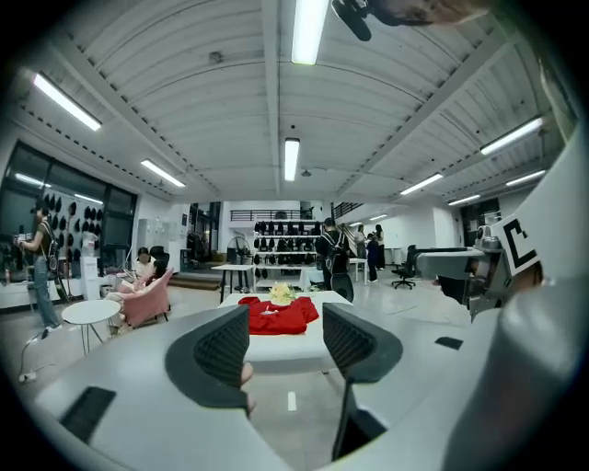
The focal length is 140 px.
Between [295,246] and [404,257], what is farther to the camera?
[404,257]

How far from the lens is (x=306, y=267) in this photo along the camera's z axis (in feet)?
11.194

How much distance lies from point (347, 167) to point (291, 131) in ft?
5.449

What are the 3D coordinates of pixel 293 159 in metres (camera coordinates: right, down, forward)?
(0.031, -1.234, 2.076)

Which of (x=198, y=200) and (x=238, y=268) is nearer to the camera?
(x=238, y=268)

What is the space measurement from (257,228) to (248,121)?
7.996 ft

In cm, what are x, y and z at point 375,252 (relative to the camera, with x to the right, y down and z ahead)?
(257.6, 52.3, 386.0)

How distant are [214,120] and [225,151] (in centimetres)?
75.1

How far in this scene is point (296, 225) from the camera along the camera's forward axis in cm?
370.5

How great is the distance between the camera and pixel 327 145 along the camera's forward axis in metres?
2.197

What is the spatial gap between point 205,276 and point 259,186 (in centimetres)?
326.4

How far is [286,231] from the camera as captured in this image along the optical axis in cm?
366.1

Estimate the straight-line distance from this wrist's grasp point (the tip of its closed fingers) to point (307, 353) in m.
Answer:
0.437

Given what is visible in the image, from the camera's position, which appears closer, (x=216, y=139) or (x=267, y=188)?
(x=216, y=139)

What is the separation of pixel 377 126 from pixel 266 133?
5.761 feet

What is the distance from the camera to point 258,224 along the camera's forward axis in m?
3.536

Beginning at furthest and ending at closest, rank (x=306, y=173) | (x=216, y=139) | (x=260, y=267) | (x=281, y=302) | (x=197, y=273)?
(x=197, y=273), (x=260, y=267), (x=306, y=173), (x=216, y=139), (x=281, y=302)

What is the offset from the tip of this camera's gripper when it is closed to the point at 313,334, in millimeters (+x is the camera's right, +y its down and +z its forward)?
(82, 348, 378)

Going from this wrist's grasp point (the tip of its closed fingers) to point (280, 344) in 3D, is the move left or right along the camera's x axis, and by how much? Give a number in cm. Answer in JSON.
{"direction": "left", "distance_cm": 4.8}

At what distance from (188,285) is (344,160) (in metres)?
5.047

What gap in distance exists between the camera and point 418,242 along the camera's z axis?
13.281 feet

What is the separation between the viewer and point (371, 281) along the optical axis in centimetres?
390.0

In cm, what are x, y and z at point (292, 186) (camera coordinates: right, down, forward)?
(2.8, -144.9, 392.0)

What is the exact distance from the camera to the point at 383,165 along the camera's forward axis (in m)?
2.589

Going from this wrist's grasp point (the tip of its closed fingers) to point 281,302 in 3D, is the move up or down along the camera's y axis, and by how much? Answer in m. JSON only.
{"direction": "down", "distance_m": 0.365}

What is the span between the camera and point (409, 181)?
3035mm

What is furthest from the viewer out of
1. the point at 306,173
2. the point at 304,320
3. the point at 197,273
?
the point at 197,273
